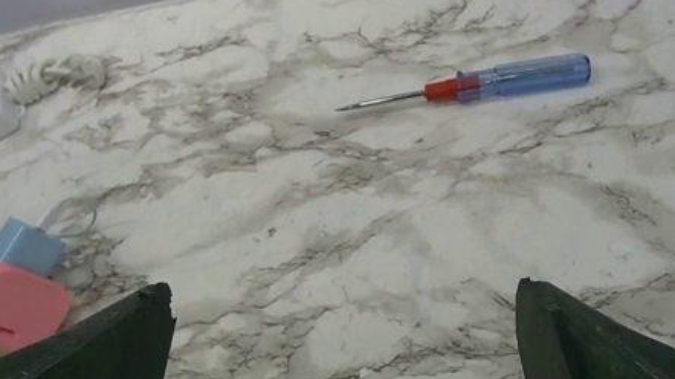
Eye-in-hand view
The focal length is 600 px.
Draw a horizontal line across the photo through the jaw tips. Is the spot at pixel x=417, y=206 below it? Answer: No.
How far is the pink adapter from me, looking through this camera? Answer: Looks like 40.5 cm.
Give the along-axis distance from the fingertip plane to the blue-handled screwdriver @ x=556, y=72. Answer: Still 27.7 cm.
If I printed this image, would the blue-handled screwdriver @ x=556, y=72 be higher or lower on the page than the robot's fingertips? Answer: In the image, the blue-handled screwdriver @ x=556, y=72 appears higher than the robot's fingertips.
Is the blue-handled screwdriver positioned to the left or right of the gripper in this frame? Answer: Should be right.
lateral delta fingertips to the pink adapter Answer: I'd say 23.9 cm to the left.
